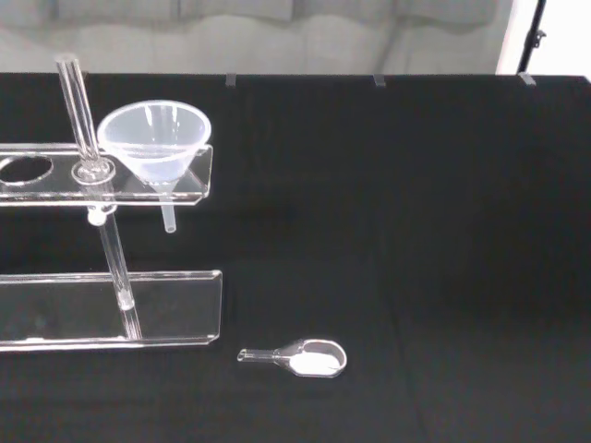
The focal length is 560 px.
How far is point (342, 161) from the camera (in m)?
0.834
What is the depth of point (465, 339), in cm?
59.6
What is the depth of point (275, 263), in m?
0.666
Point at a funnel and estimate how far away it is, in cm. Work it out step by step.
Pixel: (154, 136)
Endpoints: (121, 107), (191, 161)
Apparent size = sqrt((191 - 121)^2 + (161 - 107)^2) = 88 px
True size ≈ 7.8 cm
Depth = focal length * true size / apparent size = 560 * 7.8 / 88 = 49.6 cm
